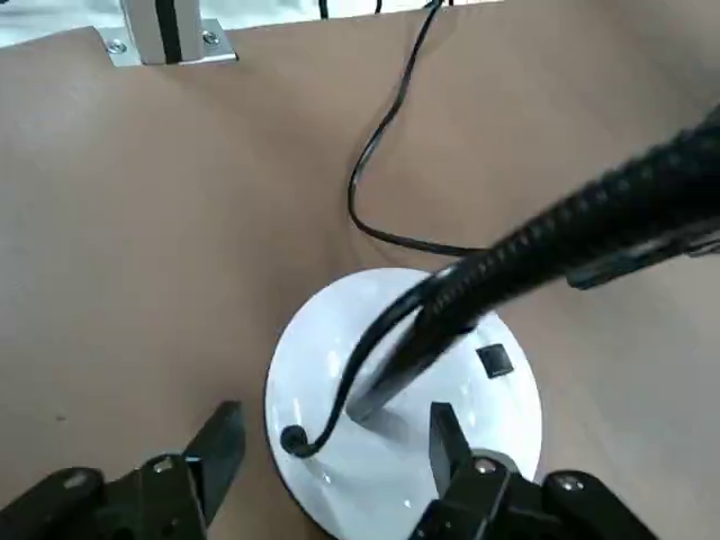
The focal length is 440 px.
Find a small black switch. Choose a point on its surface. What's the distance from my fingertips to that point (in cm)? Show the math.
Where the fingertips would meet: pixel (338, 417), depth: about 15.6 cm
Small black switch: pixel (493, 361), depth: about 22.9 cm
Ahead = object depth - fingertip depth = 22.9 - 15.6 = 7.3 cm
Right of the fingertips: about 7.7 cm
Down from the fingertips: about -0.6 cm
Total distance = sqrt(ahead^2 + right^2 + down^2) = sqrt(7.3^2 + 7.7^2 + (-0.6)^2) = 10.6 cm
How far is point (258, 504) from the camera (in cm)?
18.7
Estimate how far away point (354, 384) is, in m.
0.180
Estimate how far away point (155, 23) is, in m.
0.259
